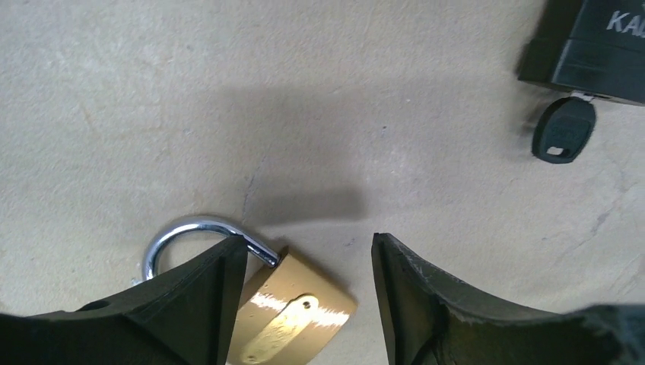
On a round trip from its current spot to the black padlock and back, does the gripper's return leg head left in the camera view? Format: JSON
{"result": "yes"}

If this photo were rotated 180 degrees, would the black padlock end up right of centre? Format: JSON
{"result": "no"}

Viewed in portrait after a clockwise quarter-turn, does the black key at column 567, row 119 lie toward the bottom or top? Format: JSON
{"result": "bottom"}

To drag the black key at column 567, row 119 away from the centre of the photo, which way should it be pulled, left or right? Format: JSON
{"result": "right"}

